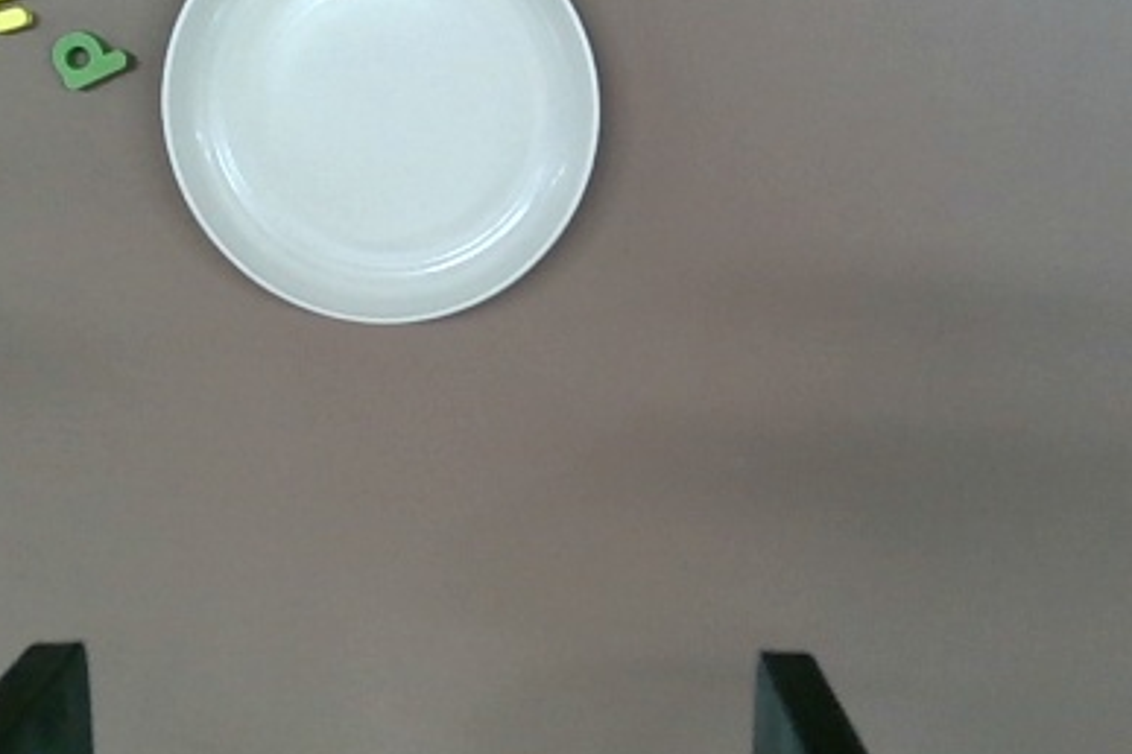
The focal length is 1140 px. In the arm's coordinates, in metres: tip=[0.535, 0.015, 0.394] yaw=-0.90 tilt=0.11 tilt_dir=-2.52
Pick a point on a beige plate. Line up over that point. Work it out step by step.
Beige plate: at (381, 103)
Going straight down, the gripper lands at: (480, 208)
Gap right in the image: about -0.045 m
Gap up in the image: about 0.051 m
Image right, in the arm's axes = (cos(yaw), sin(yaw)) = (cos(-0.90), sin(-0.90)) = (0.622, -0.783)
Image up, in the arm's axes = (-sin(yaw), cos(yaw)) = (0.783, 0.622)
Move = gap right * image right + gap up * image up = -0.045 * (0.622, -0.783) + 0.051 * (0.783, 0.622) = (0.012, 0.067) m
Goal = tip + move = (0.535, 0.015) + (0.012, 0.067) = (0.547, 0.082) m
Length of the move = sqrt(0.012^2 + 0.067^2) = 0.068 m
Lined up before moving (within 0.02 m)? 0.068 >= 0.02, so no
